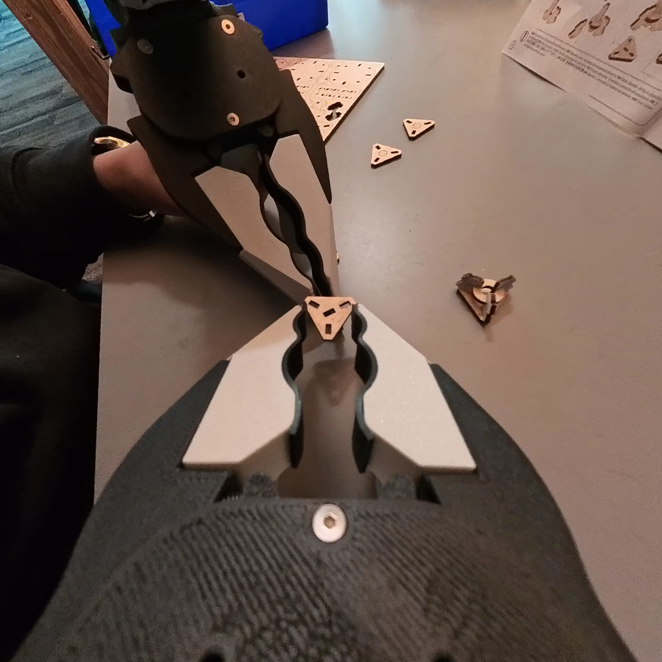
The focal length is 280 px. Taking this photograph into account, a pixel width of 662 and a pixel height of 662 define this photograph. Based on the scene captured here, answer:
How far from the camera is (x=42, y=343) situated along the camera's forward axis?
19.0 cm

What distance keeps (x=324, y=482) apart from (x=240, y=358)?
91 millimetres

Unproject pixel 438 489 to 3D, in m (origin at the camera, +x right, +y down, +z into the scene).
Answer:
(0.023, 0.034, 0.059)

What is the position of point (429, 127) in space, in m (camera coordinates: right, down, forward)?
(0.090, -0.188, 0.256)

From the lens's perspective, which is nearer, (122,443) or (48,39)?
(122,443)

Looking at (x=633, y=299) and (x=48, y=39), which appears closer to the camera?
(x=633, y=299)

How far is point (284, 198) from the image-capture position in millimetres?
162

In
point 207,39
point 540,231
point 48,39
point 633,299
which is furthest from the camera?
point 48,39

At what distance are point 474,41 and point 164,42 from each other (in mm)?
362

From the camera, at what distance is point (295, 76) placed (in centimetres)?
33.9

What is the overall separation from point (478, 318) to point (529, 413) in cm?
5.9

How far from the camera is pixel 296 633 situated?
3.8cm

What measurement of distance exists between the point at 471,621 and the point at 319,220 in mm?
166

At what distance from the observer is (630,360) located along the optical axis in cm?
14.8

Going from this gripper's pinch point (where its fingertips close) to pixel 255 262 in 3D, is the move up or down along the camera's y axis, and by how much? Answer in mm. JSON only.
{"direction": "up", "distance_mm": 24}

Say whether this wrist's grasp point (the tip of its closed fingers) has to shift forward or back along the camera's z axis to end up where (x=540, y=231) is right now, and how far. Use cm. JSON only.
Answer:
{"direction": "forward", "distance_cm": 4.0}

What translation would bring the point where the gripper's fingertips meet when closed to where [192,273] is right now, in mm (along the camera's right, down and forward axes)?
(-113, -32, 74)

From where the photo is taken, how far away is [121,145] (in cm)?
21.1

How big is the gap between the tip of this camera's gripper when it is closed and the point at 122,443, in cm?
15.5

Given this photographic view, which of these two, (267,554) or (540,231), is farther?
(540,231)

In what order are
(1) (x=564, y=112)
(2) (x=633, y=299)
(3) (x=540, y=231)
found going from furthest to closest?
(1) (x=564, y=112) → (3) (x=540, y=231) → (2) (x=633, y=299)

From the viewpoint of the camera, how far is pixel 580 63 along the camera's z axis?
0.240 meters

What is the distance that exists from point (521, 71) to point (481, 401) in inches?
13.38

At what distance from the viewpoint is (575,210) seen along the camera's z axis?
0.195 m

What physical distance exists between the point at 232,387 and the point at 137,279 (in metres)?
0.209

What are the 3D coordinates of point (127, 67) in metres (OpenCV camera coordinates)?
(-0.090, -0.117, 0.123)

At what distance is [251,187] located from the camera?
0.487ft
